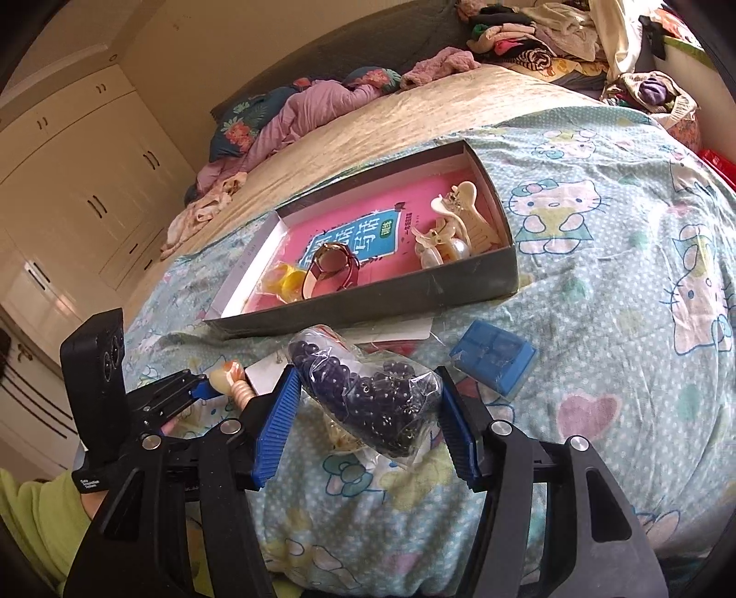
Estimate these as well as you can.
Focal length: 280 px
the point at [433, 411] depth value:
10.0 cm
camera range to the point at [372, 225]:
30.4 cm
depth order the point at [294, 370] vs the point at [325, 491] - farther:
The point at [325, 491]
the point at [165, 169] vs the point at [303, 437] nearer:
The point at [303, 437]
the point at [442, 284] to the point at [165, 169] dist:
305.8 cm
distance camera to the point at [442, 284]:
17.7 cm
